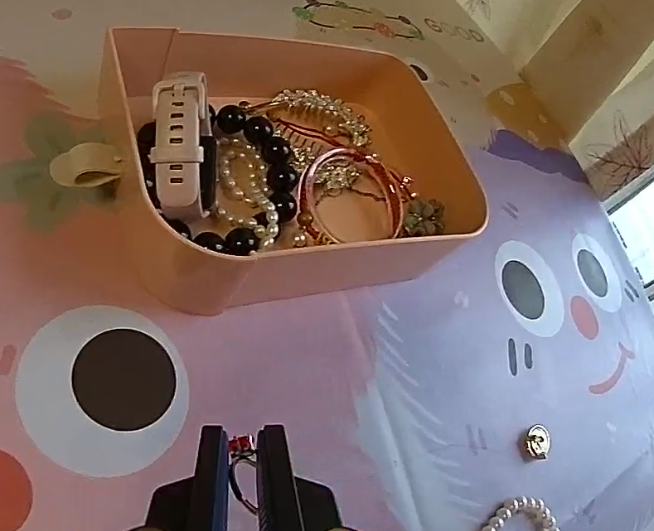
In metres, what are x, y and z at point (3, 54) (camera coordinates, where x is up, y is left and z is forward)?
(0.128, 0.177, 0.231)

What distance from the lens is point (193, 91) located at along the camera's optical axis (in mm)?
187

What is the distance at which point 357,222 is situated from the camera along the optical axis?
27.4cm

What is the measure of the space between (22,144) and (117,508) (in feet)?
0.573

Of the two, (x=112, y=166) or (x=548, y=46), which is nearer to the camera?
(x=112, y=166)

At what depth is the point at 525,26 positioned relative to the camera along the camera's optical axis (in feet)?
1.500

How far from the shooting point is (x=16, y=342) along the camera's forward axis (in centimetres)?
17.1

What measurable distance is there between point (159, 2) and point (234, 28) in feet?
0.183

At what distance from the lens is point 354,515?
20.0 cm

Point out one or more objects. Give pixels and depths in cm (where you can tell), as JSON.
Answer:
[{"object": "white watch", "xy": [182, 142], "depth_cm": 18.2}, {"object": "pink box", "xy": [203, 275], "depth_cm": 18.4}, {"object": "thin red string bracelet", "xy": [242, 457]}]

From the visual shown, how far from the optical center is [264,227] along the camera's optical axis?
0.740ft

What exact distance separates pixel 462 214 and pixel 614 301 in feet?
0.650

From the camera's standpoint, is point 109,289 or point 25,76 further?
point 25,76

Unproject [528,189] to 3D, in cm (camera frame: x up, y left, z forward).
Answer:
(6.2, -16.1, 37.9)

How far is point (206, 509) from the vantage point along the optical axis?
0.251ft

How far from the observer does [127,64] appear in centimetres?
22.8

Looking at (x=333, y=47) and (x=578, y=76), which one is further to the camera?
(x=578, y=76)

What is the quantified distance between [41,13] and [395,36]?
28.0 cm
